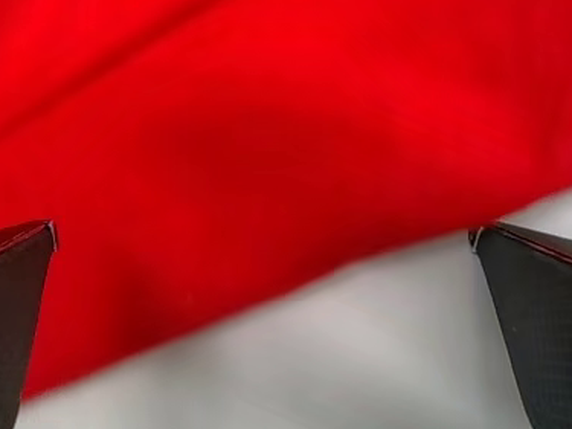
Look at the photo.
Of the surface at (453, 3) and the surface at (102, 374), the one in front from the camera's view is the surface at (453, 3).
The surface at (394, 281) lies at roughly 4.3in from the camera.
The depth of the surface at (231, 322) is 4.9in.
In this image, the depth of the surface at (369, 267) is roughly 4.4in.
The range from the camera to the surface at (168, 304) is 4.9in.
The depth of the surface at (173, 408) is 5.2in.
